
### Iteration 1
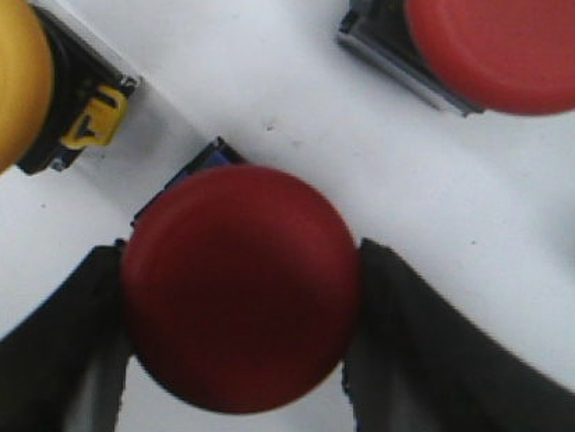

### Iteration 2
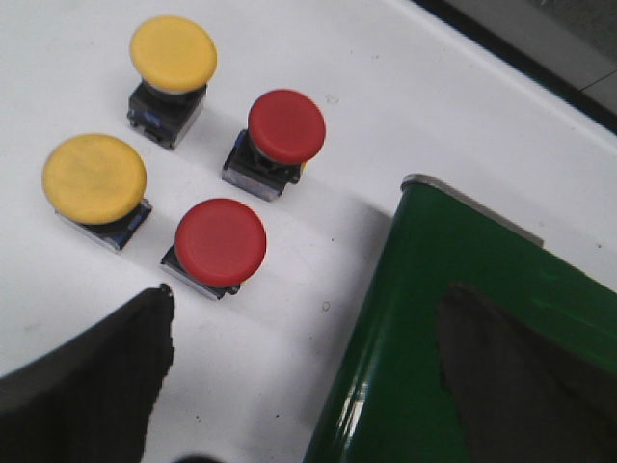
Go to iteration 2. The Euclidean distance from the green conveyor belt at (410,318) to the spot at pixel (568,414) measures 15.6 cm.
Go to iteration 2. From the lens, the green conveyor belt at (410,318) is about 22.4 cm away.
